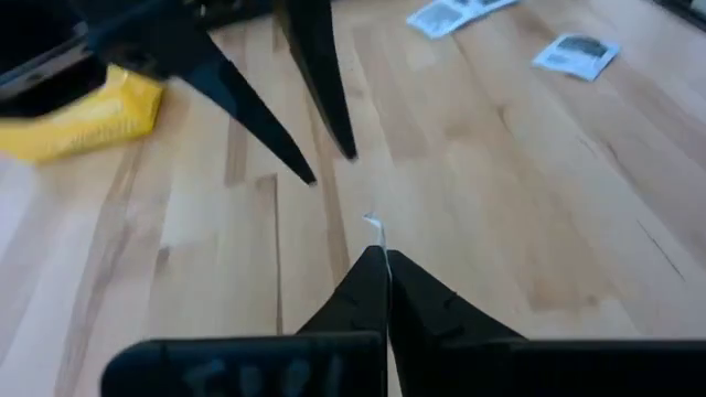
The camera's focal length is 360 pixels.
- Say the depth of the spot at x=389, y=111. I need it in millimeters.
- 295 mm
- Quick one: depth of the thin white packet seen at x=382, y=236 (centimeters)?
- 22.1 cm
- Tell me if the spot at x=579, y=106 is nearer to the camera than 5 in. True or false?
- false
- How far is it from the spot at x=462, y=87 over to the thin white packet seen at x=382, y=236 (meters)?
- 0.158 m
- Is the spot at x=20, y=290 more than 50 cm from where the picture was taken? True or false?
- false
